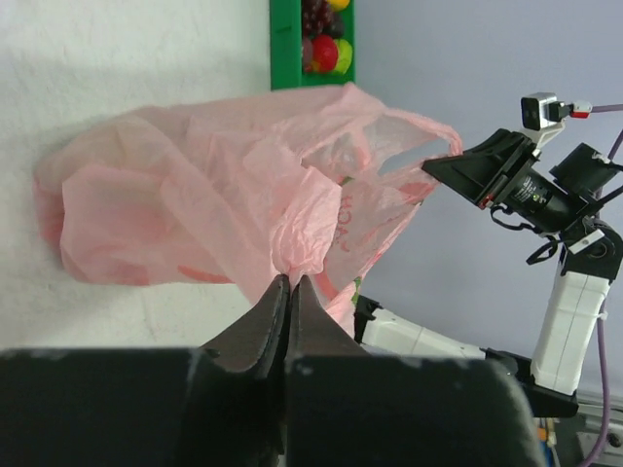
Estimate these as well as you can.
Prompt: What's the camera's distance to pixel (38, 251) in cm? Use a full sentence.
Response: Pixel (38, 251) has a depth from the camera of 34.0 cm.

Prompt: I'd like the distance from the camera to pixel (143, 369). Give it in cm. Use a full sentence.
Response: In this image, the depth of pixel (143, 369) is roughly 3.3 cm.

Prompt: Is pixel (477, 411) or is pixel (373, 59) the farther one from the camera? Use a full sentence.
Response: Between pixel (477, 411) and pixel (373, 59), the object deeper in the scene is pixel (373, 59).

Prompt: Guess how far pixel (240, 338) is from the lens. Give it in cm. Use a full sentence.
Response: The distance from the camera to pixel (240, 338) is 8.5 cm.

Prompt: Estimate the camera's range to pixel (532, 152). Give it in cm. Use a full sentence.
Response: Seen from the camera, pixel (532, 152) lies at a depth of 45.9 cm.

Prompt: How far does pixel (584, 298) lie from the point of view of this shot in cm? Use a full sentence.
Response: Seen from the camera, pixel (584, 298) lies at a depth of 49.6 cm.

